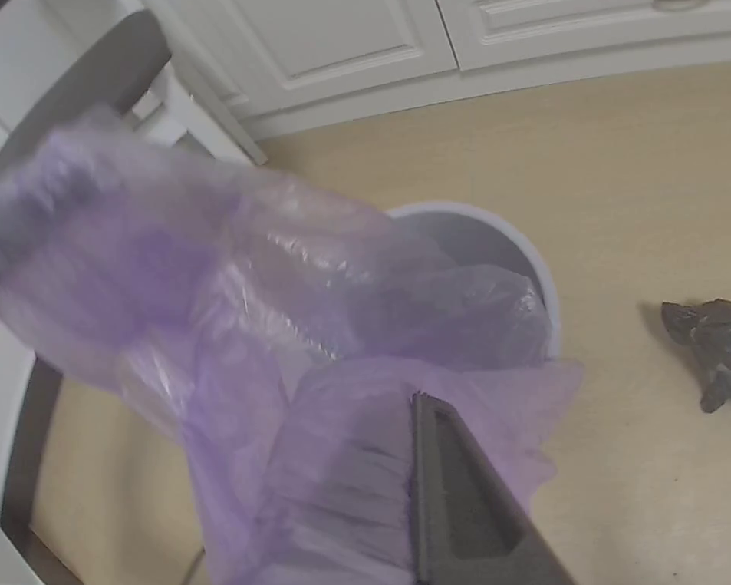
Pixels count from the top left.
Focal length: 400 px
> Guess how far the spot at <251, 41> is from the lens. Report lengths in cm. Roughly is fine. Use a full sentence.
From the lens, the spot at <251, 41> is about 63cm away.
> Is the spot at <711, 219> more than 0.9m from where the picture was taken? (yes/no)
No.
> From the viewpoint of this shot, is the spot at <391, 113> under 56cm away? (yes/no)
No.
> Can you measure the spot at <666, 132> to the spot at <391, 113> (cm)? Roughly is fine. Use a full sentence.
As the crow flies, the spot at <666, 132> to the spot at <391, 113> is 53cm.
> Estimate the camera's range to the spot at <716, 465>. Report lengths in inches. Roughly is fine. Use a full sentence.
Along the camera's viewing axis, the spot at <716, 465> is 14in out.
